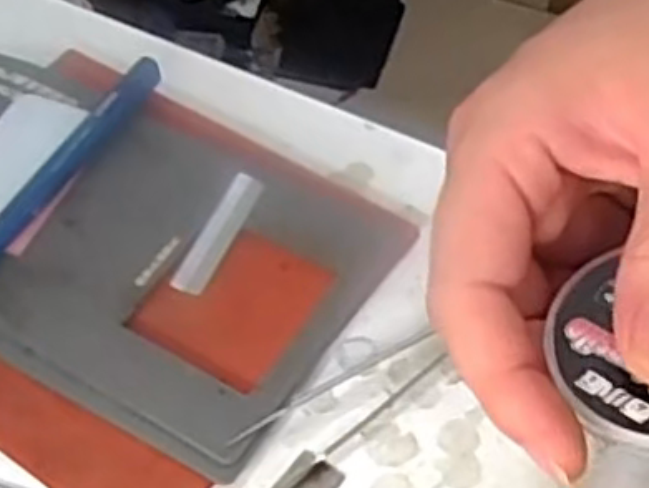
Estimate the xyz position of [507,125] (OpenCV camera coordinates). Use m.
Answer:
(0.040, -0.026, 0.228)

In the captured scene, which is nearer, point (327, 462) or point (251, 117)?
point (327, 462)

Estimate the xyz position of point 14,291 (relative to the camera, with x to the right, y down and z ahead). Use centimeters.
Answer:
(-12.1, 1.8, 39.6)

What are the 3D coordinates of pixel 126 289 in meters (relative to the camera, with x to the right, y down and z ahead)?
(-0.077, 0.018, 0.398)

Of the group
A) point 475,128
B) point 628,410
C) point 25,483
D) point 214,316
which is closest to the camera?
point 628,410

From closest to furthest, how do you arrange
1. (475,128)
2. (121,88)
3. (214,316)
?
(475,128), (214,316), (121,88)

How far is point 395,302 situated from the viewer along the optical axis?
1.322ft

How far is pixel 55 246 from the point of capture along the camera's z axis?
0.410 metres

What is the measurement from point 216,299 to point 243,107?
0.356ft

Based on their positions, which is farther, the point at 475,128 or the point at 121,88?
the point at 121,88

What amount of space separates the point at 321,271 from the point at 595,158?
18.7 cm

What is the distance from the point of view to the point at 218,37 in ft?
4.616

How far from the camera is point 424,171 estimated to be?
1.459ft

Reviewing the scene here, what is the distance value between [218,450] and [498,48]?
132.3 cm

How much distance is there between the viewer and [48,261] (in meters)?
0.406

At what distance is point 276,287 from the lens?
40.0cm

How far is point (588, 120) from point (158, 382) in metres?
0.203

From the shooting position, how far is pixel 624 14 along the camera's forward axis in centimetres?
23.0

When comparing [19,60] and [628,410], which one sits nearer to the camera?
[628,410]

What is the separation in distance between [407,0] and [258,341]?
1292 millimetres

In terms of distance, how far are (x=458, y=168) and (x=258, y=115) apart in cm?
24.6

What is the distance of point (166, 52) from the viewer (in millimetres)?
482

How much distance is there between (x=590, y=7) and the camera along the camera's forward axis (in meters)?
0.236
